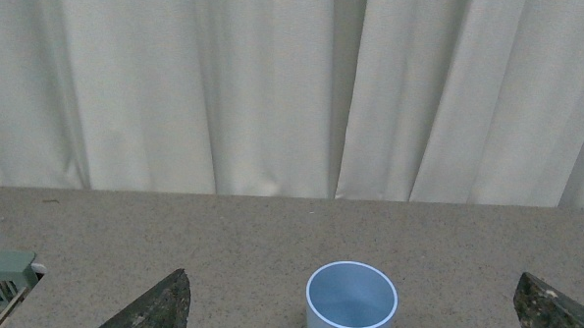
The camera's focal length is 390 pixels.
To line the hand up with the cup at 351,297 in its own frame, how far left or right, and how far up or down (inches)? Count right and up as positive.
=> [1.1, -7.7]
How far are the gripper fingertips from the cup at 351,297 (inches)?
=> 11.5
